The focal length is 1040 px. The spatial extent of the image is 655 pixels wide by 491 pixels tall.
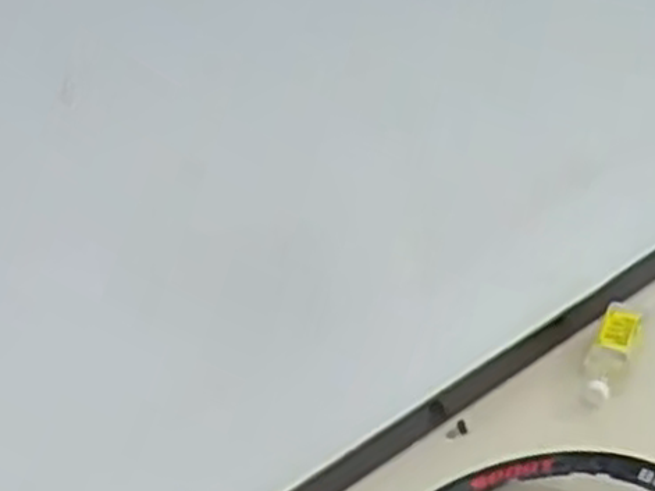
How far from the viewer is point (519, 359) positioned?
139.0cm

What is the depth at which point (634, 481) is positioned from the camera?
1.11m

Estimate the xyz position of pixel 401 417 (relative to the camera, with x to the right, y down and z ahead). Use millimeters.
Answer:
(94, 223, 1339)

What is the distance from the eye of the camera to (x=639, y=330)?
1338mm

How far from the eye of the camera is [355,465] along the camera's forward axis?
51.49 inches

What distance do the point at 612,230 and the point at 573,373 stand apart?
15.05 inches

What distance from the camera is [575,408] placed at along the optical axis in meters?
1.31

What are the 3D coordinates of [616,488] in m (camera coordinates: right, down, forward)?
(0.327, 0.278, 1.137)

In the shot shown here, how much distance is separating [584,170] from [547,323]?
0.26 metres

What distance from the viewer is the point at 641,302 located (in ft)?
4.85

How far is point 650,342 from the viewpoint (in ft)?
4.47

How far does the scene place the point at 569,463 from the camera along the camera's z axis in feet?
3.87

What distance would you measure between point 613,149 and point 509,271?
274 millimetres

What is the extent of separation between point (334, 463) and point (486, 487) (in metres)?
0.20

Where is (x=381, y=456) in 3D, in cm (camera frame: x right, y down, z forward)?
(6.7, 26.6, 130.2)

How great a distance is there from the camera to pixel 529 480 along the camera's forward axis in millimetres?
1198
